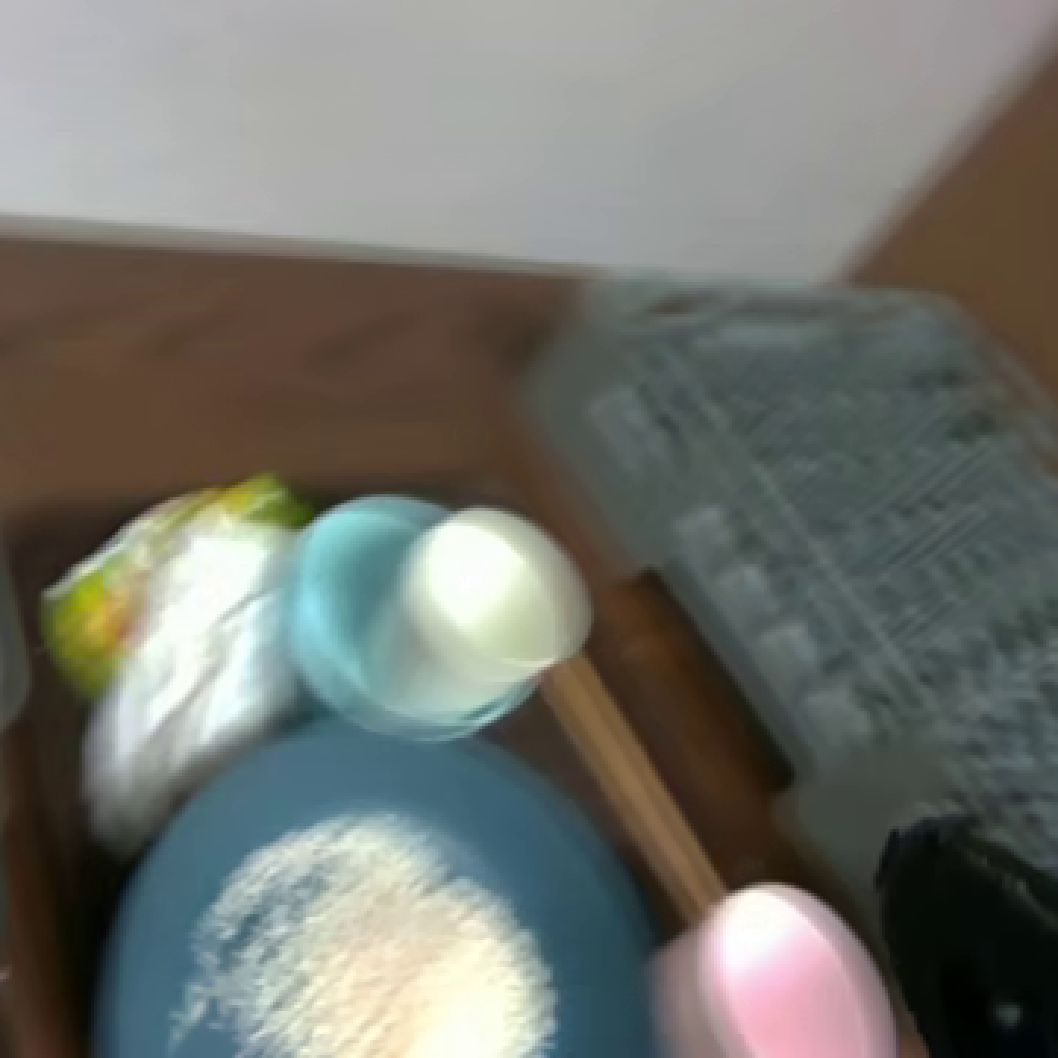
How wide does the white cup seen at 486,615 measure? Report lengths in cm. 7cm
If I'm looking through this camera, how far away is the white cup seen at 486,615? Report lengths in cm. 41cm
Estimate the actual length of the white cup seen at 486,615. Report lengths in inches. 4in
